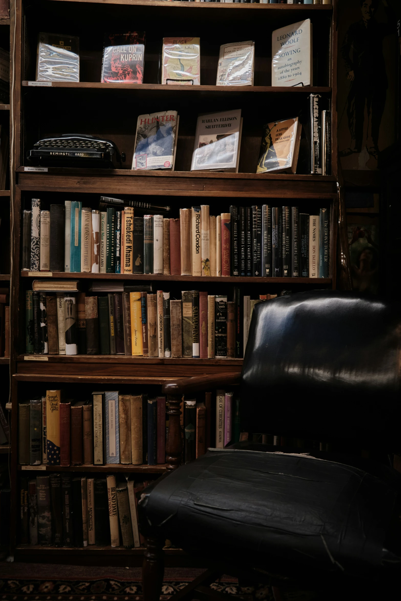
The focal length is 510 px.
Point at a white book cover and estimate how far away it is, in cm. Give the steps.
Pixel: (196, 241)
Edges: (196, 207), (197, 275)
Size in pixels = sqrt((197 - 196)^2 + (275 - 207)^2) = 68 px
True size: about 21.3 cm
Depth = focal length * true size / size in pixels = 510 * 21.3 / 68 = 159.8 cm
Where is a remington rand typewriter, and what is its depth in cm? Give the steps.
Pixel: (76, 153)
Edges: (28, 151), (124, 154)
Size in pixels = sqrt((124 - 28)^2 + (154 - 151)^2) = 96 px
True size: about 29.2 cm
Depth = focal length * true size / size in pixels = 510 * 29.2 / 96 = 155.1 cm
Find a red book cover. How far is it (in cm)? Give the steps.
Pixel: (161, 430)
Edges: (161, 397), (162, 463)
Size in pixels = sqrt((162 - 161)^2 + (463 - 397)^2) = 66 px
True size: about 20.3 cm
Depth = focal length * true size / size in pixels = 510 * 20.3 / 66 = 156.9 cm
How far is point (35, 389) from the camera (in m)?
1.709
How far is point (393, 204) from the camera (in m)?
1.675
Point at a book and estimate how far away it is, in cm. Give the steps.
Pixel: (292, 55)
Edges: (288, 85), (296, 23)
Size in pixels = sqrt((296 - 288)^2 + (85 - 23)^2) = 63 px
True size: about 19.7 cm
Depth = focal length * true size / size in pixels = 510 * 19.7 / 63 = 159.5 cm
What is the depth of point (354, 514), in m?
0.920
